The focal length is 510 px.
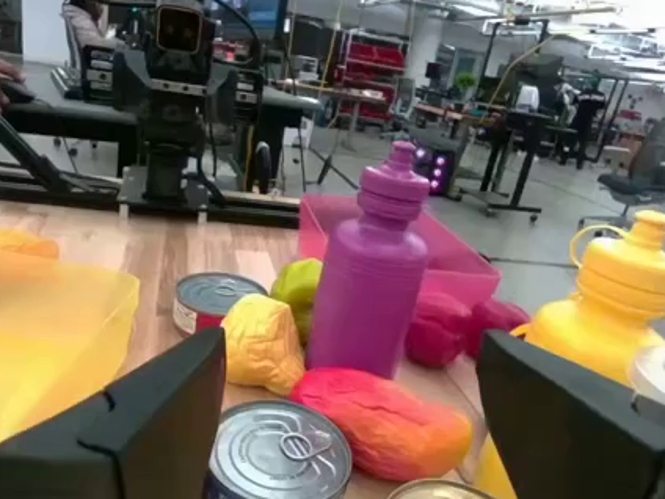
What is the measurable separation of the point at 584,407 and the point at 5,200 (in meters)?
0.760

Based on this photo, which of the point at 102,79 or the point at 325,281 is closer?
the point at 325,281

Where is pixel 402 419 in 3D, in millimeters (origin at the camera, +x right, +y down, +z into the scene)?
(44, 109, 325)

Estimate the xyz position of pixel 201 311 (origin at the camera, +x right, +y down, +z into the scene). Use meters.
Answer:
(-0.111, 0.052, 0.421)

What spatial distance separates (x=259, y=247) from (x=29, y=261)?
322 mm

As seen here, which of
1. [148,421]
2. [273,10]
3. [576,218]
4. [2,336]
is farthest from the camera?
[576,218]

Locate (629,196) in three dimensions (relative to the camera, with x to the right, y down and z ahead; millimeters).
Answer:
(2893, -509, 5118)

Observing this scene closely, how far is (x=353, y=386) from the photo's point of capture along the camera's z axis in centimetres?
34.5

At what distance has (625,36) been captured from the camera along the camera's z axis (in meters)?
5.224

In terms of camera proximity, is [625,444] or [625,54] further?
[625,54]

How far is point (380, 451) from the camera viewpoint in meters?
0.317

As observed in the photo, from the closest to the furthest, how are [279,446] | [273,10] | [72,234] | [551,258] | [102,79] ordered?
[279,446]
[72,234]
[273,10]
[102,79]
[551,258]

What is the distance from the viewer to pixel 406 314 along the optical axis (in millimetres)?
385

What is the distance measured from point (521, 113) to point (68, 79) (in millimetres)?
4040

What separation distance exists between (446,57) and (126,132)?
4.725 m

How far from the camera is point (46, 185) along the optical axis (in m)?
0.665

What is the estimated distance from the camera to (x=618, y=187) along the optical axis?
5096 millimetres

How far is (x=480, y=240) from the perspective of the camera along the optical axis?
390.0cm

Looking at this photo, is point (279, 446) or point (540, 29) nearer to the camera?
point (279, 446)

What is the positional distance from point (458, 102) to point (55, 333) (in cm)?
512.6

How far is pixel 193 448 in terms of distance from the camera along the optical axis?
0.083 metres

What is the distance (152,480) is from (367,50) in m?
5.202

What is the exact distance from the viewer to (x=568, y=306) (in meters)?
0.287
